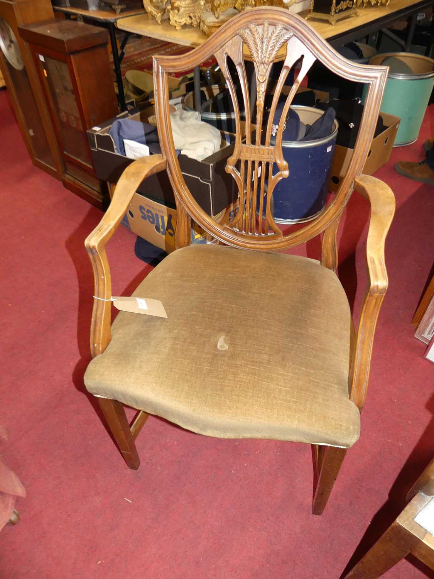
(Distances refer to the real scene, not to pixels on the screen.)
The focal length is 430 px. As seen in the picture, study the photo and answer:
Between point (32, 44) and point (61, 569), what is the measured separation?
2029 millimetres

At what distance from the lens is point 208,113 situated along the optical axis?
1.86 m

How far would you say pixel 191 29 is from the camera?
188 centimetres

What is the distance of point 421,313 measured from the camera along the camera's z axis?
5.01 feet

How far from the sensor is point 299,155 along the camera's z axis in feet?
5.74

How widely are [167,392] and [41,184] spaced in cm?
200

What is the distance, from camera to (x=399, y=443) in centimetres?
126

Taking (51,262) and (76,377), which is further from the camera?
(51,262)

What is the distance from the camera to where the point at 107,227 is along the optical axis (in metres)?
0.86

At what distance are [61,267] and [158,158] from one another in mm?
1030

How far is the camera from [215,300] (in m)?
0.96

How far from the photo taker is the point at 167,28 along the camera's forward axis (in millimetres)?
1901

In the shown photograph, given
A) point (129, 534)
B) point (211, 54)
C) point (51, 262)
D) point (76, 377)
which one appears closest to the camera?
point (211, 54)

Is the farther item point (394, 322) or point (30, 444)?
point (394, 322)

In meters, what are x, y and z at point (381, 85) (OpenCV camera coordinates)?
(0.32, -0.40, 0.83)

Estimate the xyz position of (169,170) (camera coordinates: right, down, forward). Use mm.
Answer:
(-116, -291, 1041)

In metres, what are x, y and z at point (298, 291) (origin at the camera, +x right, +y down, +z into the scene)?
(0.19, 0.00, 0.98)

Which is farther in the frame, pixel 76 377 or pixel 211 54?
pixel 76 377

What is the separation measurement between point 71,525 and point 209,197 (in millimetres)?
1087

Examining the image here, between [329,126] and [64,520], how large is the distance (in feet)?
5.52

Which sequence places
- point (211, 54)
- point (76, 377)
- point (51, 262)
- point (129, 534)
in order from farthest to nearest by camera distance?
1. point (51, 262)
2. point (76, 377)
3. point (129, 534)
4. point (211, 54)

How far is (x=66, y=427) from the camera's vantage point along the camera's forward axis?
1312mm

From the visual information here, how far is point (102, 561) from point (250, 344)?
2.22ft
